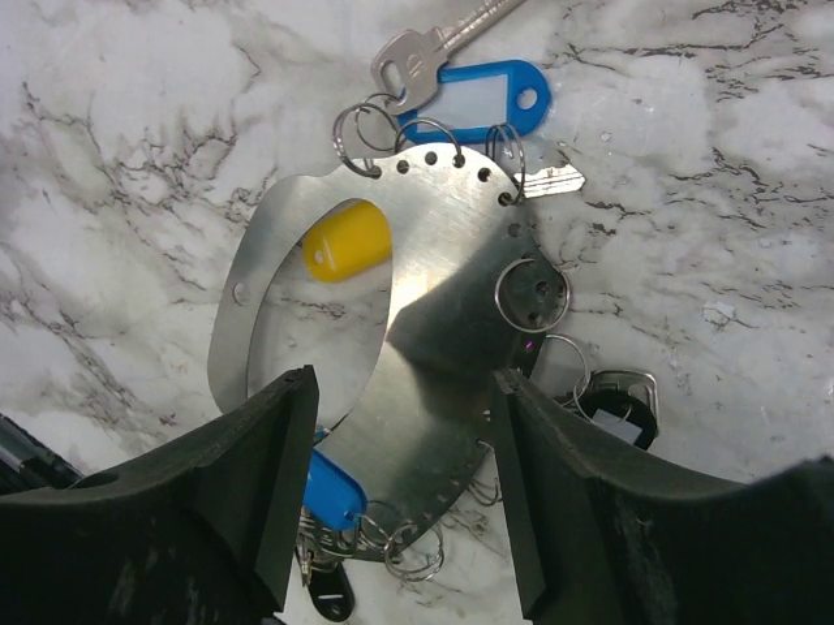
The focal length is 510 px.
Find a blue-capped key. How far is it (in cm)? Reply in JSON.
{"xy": [523, 78], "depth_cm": 14.6}
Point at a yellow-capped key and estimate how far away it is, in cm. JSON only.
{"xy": [345, 244], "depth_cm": 18.3}
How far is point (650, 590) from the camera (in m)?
0.05
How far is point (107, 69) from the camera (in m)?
0.23
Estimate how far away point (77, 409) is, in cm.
30.2
